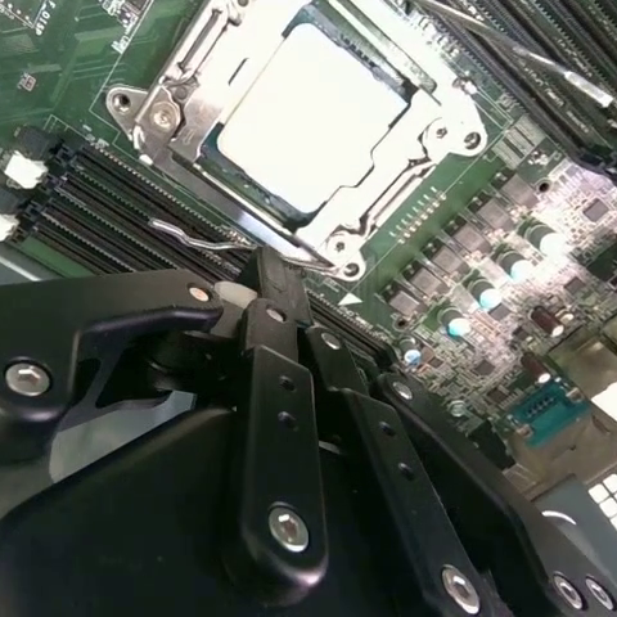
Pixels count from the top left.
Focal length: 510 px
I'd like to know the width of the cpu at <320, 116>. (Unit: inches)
1.7 in.
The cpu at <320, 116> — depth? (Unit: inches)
5.9 in.
